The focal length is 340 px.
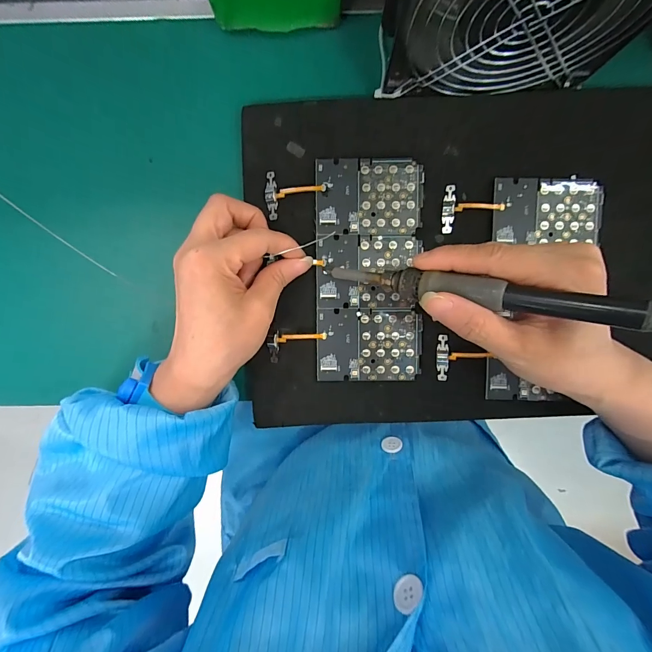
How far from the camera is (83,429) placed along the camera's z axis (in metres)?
0.199

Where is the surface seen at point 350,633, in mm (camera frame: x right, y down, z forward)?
(14, 172, 190)

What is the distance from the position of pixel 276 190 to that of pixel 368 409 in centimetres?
18.4

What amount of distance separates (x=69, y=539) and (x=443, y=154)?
371mm

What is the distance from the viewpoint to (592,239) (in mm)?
255

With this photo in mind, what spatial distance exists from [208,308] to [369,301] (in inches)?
4.67

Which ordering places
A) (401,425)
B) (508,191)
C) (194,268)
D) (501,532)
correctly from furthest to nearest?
(401,425)
(508,191)
(501,532)
(194,268)

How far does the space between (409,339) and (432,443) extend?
0.466ft

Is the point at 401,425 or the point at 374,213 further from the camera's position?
the point at 401,425

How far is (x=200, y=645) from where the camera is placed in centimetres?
18.8

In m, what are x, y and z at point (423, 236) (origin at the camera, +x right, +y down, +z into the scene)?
(0.074, -0.068, 0.257)

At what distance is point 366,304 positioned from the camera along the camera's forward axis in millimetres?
260

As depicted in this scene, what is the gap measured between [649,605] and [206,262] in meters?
0.330

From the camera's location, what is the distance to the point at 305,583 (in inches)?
8.08

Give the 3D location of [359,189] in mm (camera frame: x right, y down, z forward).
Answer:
(25, -103, 255)

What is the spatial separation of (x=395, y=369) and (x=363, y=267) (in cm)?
8.2

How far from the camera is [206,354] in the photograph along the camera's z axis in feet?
0.687

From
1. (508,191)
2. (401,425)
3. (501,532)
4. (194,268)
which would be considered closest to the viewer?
(194,268)

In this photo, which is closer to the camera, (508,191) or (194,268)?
(194,268)

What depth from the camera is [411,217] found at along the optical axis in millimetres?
255

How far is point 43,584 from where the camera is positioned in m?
0.218

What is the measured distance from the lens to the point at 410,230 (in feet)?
0.840
